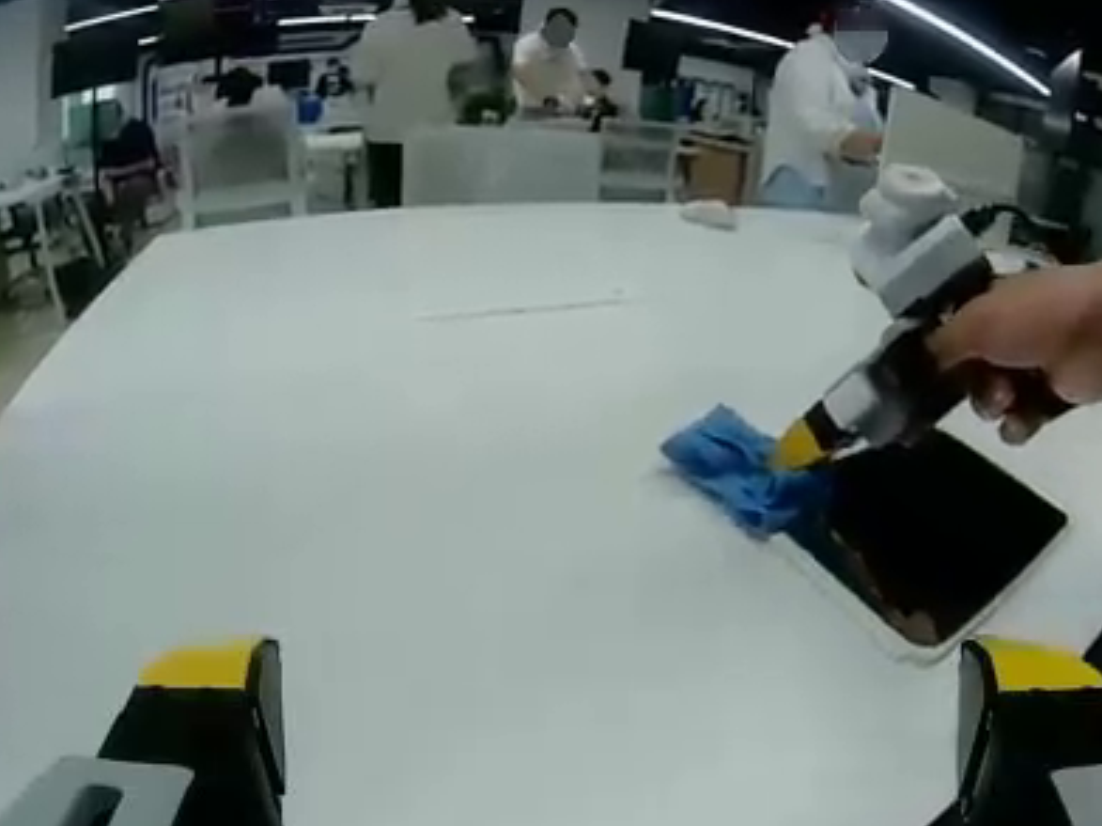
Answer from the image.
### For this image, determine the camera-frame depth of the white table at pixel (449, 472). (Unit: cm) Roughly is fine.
41

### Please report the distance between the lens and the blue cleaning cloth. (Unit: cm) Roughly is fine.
39

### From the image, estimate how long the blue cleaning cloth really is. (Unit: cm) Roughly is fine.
11

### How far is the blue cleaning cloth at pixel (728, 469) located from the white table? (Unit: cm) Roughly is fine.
19

